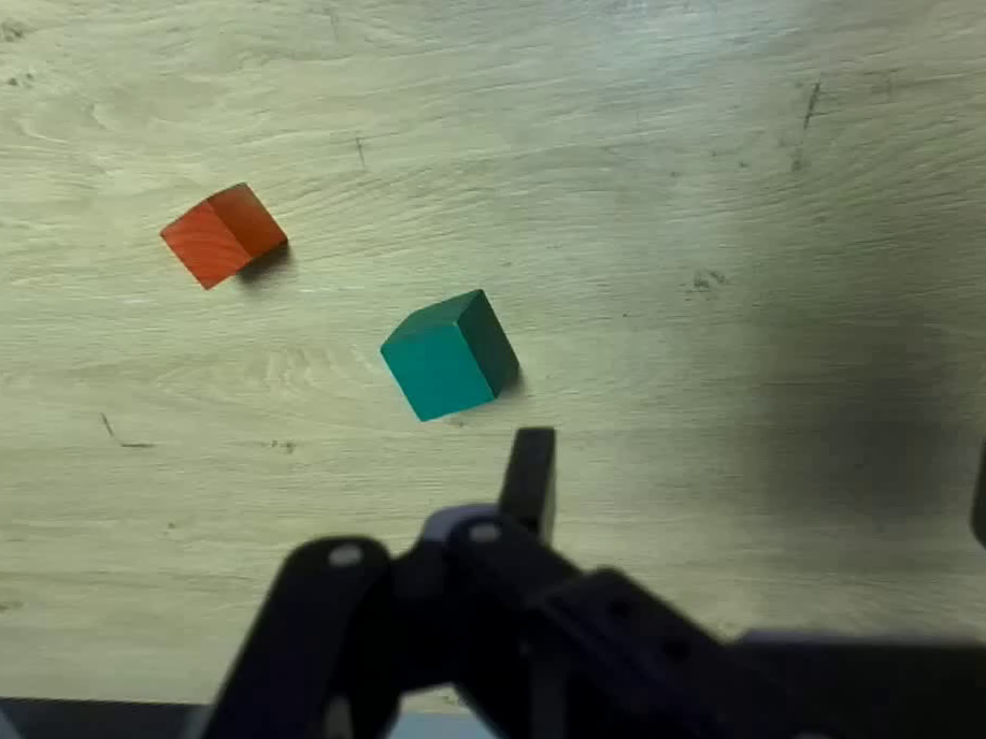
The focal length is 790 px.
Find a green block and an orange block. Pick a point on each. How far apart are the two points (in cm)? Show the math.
Green block: pixel (446, 350), depth ≈ 41.9 cm
Orange block: pixel (226, 232), depth ≈ 41.9 cm
Gap in the image plane ≈ 13.2 cm
Depth gap = 41.9 - 41.9 = 0.0 cm
Straight-line distance = sqrt(gap in the image plane^2 + depth gap^2) = sqrt(13.2^2 + 0.0^2) = 13.2 cm
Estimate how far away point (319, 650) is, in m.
0.090
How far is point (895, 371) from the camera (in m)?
0.441
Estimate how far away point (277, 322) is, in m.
0.479
